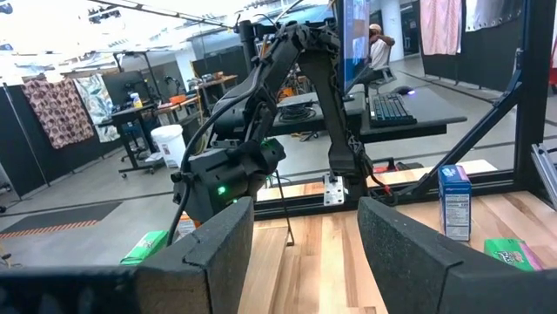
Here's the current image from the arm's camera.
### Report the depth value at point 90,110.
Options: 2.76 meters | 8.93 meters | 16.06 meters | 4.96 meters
4.96 meters

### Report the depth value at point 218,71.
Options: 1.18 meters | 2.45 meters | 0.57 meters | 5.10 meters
5.10 meters

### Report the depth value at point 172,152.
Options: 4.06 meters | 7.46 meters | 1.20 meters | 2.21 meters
4.06 meters

